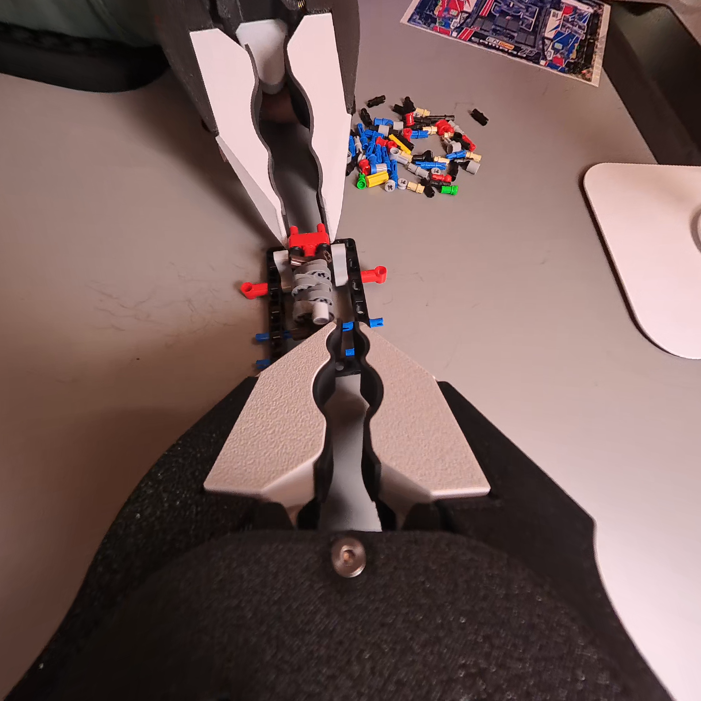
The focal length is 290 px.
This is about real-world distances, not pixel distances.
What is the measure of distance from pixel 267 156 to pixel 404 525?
17.6cm

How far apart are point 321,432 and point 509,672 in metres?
0.052

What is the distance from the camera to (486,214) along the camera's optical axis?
8.60 inches

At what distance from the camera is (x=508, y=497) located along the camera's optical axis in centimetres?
6.2

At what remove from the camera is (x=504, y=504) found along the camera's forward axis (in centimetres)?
6.1

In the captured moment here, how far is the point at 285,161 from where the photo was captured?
0.221m

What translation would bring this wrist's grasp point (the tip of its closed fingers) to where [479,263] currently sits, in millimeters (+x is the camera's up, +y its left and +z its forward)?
(46, -89, 50)

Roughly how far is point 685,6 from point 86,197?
2.216ft

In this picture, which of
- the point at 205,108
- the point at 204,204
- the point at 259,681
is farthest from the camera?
the point at 204,204

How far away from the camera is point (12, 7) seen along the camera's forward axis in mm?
204

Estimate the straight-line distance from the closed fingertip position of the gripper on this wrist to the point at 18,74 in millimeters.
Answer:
331

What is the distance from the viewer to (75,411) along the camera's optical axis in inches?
5.98

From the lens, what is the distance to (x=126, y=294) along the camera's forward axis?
0.176 m

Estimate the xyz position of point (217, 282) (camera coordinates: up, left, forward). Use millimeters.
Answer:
(42, 83, 183)

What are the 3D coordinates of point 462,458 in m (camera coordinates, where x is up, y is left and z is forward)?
(-0.026, -0.027, 0.070)

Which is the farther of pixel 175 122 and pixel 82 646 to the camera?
pixel 175 122

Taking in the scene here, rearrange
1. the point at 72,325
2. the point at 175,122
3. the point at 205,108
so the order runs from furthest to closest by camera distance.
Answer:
the point at 175,122, the point at 72,325, the point at 205,108

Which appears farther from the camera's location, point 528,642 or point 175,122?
point 175,122

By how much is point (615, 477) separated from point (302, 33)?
27.9cm

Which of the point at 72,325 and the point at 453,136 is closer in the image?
the point at 72,325

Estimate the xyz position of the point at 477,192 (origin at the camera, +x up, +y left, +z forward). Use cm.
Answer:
(12.1, -9.8, 22.5)

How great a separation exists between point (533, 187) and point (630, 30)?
0.291 metres

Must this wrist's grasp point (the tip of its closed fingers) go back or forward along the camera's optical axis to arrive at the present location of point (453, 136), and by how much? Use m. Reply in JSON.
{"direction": "forward", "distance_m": 0.082}

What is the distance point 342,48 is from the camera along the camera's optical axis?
0.146 metres

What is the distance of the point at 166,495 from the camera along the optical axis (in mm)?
62

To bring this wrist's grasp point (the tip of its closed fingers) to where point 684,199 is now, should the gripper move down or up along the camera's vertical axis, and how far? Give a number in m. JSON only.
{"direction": "up", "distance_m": 0.106}

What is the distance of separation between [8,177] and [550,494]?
13.25 inches
